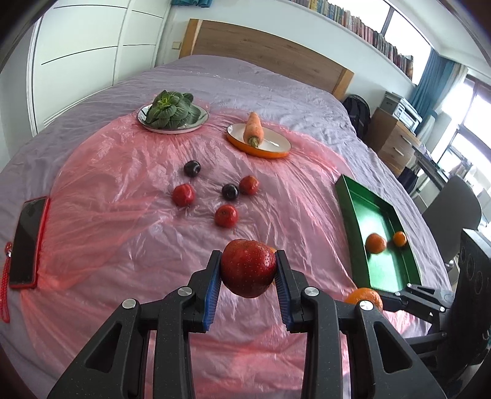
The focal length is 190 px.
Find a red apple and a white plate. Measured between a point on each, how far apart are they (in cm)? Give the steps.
Red apple: at (248, 266), depth ≈ 9.4 cm
White plate: at (142, 115), depth ≈ 39.1 cm
Offset across the image ≈ 38.0 cm
Depth offset = 39.1 − 9.4 = 29.7 cm
Total distance = √(offset across the image² + depth offset²) = √(38.0² + 29.7²) = 48.2 cm
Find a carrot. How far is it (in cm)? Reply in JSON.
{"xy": [253, 133], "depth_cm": 40.9}
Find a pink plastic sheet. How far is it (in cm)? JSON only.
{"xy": [118, 240], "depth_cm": 18.5}
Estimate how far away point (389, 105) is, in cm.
128.4
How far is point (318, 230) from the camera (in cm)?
27.3
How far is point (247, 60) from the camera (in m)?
1.264
